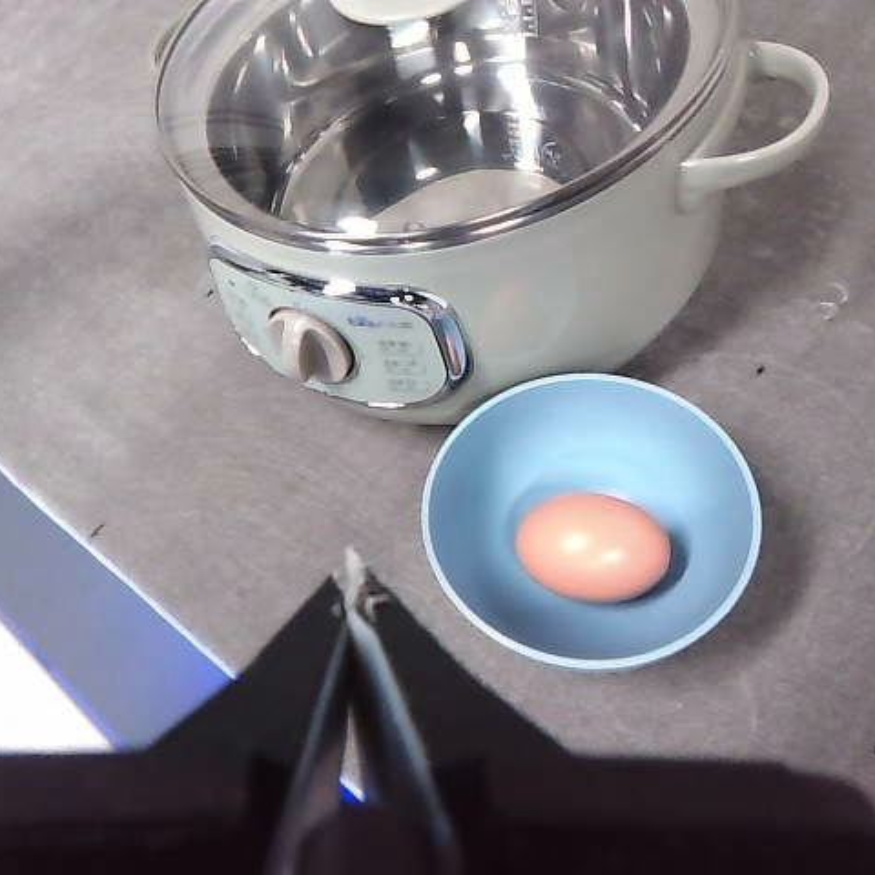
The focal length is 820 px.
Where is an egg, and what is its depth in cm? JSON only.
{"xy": [591, 544], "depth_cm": 32.0}
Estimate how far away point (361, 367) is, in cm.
33.6
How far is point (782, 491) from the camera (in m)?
0.349
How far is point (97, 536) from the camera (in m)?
0.417
